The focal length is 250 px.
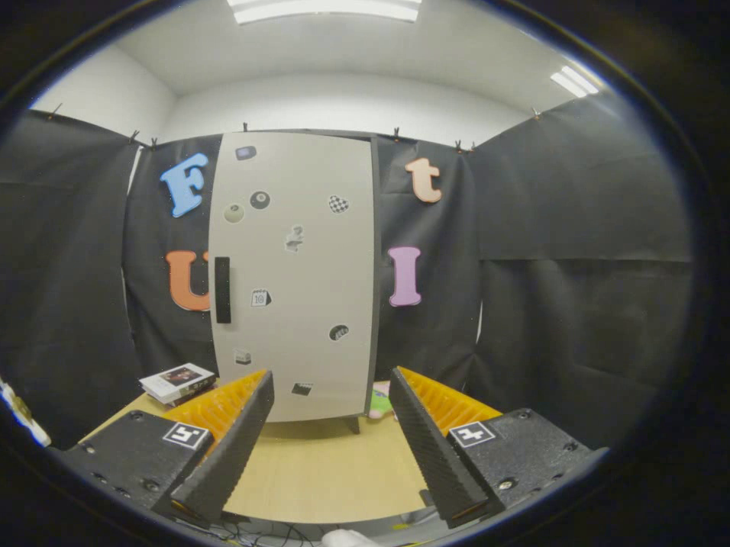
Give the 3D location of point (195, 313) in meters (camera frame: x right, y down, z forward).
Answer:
(-0.742, 0.199, 0.913)

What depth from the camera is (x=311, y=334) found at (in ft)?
1.489

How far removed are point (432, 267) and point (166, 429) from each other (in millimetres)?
1151

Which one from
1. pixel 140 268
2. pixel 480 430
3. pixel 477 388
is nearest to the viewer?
pixel 480 430

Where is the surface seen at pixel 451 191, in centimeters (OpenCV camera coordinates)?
(44.3, -46.6, 113.5)

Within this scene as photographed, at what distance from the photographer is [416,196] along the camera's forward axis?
1.108m

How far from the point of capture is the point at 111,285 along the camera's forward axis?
0.683 m

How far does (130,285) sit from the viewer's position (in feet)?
2.595

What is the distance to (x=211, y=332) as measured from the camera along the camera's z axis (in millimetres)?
920

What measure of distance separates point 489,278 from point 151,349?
170.9cm

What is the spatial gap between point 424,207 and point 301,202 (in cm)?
81.9

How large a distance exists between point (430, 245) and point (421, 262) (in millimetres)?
101

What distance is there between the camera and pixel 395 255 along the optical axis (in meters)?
1.093

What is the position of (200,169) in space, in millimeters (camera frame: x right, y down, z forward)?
(-785, -614, 944)

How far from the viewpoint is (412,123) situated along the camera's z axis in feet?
3.766

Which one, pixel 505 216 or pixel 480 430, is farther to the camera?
pixel 505 216

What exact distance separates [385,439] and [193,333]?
0.933m

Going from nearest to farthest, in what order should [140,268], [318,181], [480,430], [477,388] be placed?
[480,430] → [318,181] → [140,268] → [477,388]

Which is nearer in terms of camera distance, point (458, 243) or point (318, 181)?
point (318, 181)

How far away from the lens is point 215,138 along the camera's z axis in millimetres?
961

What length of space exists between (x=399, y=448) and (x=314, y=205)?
744mm

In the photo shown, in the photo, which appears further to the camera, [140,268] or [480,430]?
[140,268]

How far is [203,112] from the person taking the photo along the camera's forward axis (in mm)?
1008
